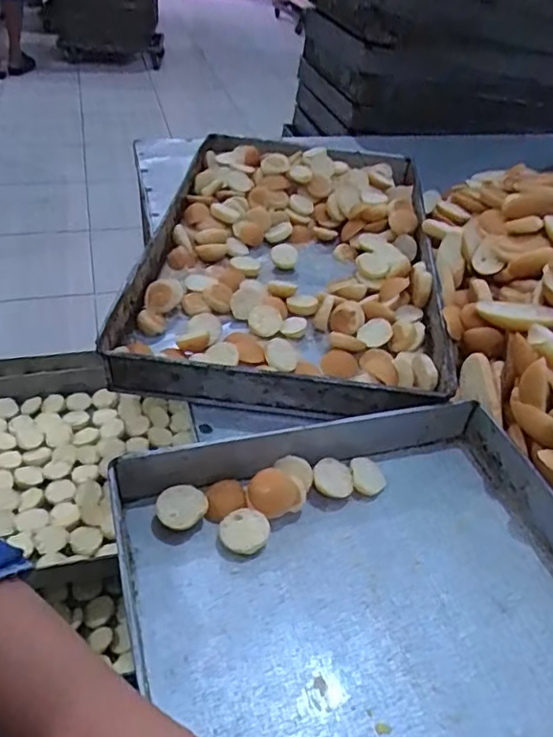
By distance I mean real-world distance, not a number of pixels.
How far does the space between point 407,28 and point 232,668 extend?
1155mm

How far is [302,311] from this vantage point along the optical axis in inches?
29.28

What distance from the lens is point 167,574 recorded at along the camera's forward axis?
1.569 feet

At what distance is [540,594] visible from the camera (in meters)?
0.495

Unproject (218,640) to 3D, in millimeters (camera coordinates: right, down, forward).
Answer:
(-44, 205, 445)

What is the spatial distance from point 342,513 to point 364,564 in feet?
0.169

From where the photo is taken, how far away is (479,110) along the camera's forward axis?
133.0cm

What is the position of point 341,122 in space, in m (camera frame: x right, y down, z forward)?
(0.143, -0.545, 1.306)

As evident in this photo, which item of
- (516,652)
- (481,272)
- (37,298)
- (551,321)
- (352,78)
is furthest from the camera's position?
(37,298)

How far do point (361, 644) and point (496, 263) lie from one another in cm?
47.7

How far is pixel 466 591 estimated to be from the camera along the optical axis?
49.0 cm

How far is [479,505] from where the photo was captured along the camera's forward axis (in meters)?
0.558

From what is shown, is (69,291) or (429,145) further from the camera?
(69,291)

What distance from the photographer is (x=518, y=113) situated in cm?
132.1

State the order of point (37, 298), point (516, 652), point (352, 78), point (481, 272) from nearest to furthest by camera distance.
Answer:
point (516, 652), point (481, 272), point (352, 78), point (37, 298)

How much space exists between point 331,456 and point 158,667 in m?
0.237

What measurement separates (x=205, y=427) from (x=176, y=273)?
27.7 cm

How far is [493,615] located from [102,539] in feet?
1.754

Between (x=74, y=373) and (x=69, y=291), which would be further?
(x=69, y=291)

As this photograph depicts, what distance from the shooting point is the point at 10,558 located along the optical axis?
1.063 feet

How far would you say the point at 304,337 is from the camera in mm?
717

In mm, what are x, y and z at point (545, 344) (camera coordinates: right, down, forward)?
(255, -23, 560)

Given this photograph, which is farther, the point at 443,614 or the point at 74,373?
the point at 74,373
